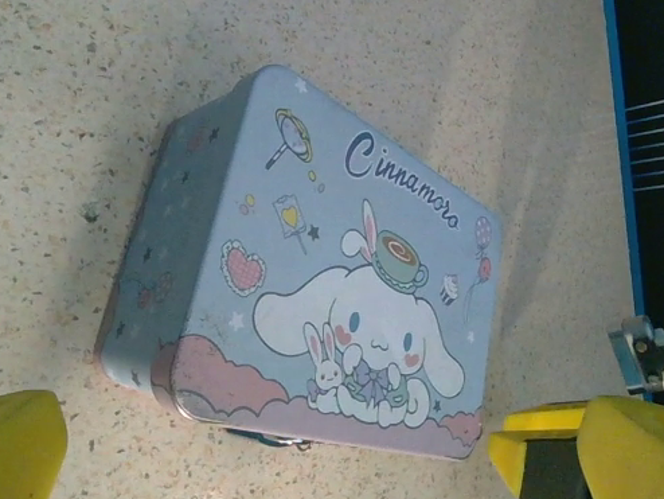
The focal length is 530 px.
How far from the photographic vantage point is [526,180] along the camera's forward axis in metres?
0.484

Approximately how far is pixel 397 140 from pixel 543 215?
0.219 metres

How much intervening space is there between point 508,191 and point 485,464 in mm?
224

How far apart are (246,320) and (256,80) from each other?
8.5 centimetres

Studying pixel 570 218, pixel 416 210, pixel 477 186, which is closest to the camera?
pixel 416 210

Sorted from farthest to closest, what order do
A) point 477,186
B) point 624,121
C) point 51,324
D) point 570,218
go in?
point 624,121, point 570,218, point 477,186, point 51,324

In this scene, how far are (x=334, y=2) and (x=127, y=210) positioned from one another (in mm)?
193

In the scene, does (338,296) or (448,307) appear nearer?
(338,296)

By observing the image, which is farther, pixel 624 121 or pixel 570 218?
pixel 624 121

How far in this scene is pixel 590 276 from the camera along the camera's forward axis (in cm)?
57.2

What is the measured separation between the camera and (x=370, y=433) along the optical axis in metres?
0.213

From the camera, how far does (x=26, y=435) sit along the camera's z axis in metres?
0.083

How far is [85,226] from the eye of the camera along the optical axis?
0.212m

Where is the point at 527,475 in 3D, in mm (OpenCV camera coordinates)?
(116, 134, 319)

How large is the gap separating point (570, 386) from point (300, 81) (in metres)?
0.447

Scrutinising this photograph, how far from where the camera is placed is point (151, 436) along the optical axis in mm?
227

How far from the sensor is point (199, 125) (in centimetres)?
20.9

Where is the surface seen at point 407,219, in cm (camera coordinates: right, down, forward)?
(3.4, -1.3, 23.7)

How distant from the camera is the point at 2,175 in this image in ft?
0.629

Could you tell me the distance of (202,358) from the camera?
163mm

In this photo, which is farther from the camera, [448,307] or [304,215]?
[448,307]

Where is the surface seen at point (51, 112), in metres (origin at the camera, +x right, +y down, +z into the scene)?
(-0.114, -0.056, 0.205)

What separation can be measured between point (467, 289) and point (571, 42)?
0.456 meters
